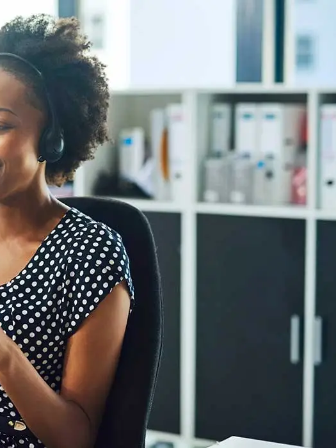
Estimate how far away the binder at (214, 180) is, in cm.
319.3
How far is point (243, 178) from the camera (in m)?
3.15
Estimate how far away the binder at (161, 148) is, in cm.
327.3
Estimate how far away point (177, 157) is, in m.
3.22
